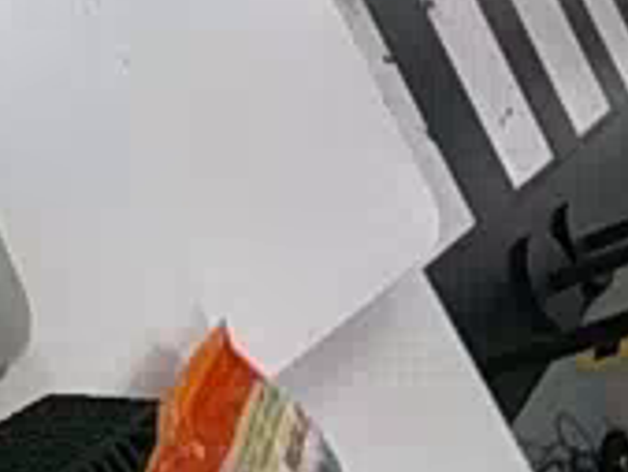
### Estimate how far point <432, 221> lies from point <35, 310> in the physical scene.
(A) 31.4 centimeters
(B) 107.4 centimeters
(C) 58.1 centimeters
A

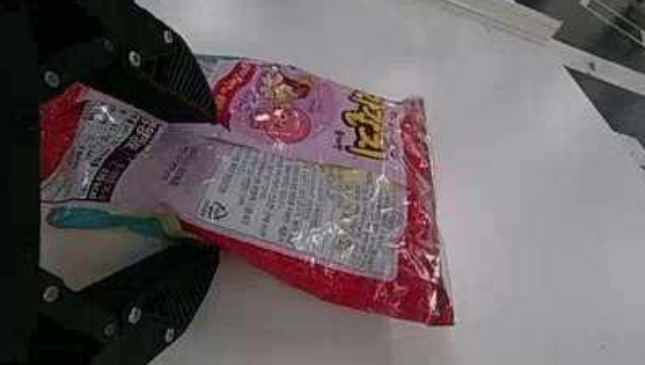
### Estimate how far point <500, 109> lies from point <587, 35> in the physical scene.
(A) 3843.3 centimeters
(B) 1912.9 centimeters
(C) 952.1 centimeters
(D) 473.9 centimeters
D

